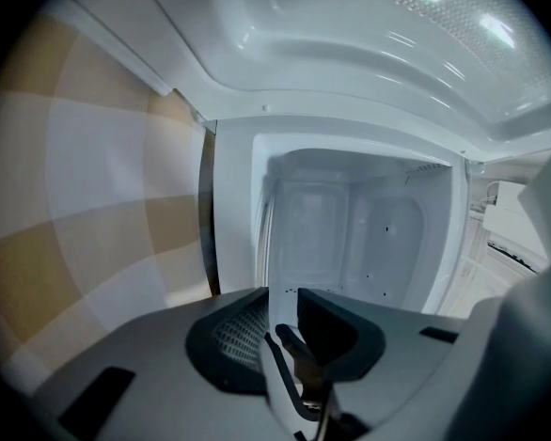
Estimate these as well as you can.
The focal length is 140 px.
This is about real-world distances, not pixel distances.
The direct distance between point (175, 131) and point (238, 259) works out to 0.09 m.
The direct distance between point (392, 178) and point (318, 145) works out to 0.15 m.
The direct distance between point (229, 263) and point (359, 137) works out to 0.13 m.
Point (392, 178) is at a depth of 0.16 m.
